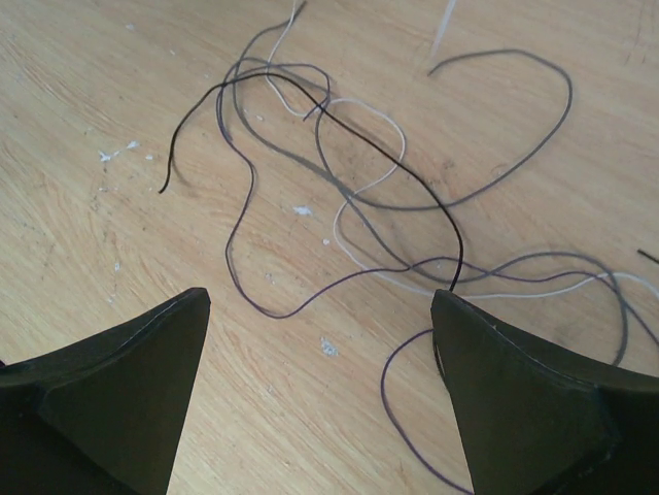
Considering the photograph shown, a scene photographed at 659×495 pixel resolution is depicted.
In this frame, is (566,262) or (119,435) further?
(566,262)

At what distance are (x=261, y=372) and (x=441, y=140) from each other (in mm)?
246

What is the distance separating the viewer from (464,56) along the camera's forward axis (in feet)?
1.25

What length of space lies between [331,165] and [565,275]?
209mm

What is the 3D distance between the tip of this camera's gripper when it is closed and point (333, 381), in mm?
169

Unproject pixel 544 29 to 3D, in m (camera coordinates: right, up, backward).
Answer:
(0.203, 0.211, -0.383)

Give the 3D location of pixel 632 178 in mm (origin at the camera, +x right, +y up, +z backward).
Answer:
(246, 58, -326)

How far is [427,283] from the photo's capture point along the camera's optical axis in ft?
1.04

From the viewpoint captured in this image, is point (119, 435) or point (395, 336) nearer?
point (119, 435)

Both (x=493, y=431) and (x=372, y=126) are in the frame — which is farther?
(x=372, y=126)

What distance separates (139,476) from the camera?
3.73 inches

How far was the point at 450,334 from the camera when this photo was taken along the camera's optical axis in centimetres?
13.2

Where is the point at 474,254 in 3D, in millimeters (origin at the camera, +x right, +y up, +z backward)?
(112, -3, -320)

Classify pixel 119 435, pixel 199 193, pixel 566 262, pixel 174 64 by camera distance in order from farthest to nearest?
pixel 174 64 → pixel 199 193 → pixel 566 262 → pixel 119 435

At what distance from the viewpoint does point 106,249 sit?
0.35 meters

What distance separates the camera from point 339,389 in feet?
0.97

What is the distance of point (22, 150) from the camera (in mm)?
394

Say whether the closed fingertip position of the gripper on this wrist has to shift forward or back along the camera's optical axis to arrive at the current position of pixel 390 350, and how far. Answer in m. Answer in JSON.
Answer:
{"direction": "forward", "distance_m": 0.153}

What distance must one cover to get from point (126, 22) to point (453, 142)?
0.38 meters

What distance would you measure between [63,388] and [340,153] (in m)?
0.32

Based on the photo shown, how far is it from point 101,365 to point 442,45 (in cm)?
40.9

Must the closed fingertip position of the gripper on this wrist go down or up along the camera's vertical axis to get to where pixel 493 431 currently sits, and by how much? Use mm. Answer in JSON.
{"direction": "down", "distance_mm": 26}

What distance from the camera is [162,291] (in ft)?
1.09

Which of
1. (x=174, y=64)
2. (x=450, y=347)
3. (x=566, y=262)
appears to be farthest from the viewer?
(x=174, y=64)

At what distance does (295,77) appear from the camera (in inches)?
15.41

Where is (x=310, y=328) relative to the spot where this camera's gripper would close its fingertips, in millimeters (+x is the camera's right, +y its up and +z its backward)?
(-11, -42, -164)

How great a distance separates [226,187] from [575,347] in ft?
1.01
